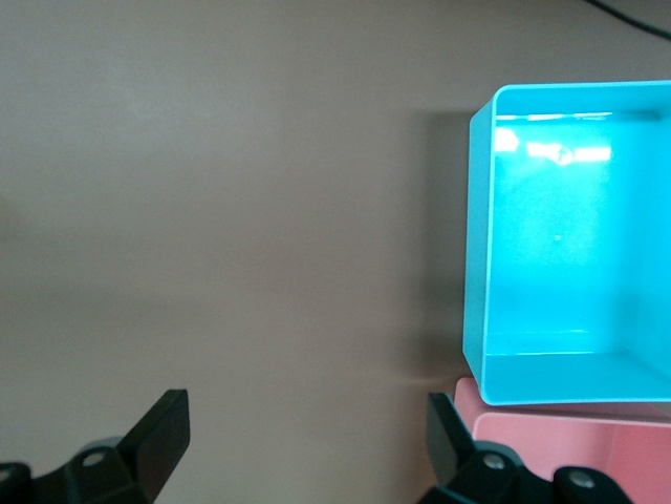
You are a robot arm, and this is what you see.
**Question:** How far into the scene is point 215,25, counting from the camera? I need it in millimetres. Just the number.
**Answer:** 452

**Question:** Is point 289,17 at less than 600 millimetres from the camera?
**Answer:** Yes

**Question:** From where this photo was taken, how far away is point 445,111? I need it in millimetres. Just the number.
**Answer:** 467

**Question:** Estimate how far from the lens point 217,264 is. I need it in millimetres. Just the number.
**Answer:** 499

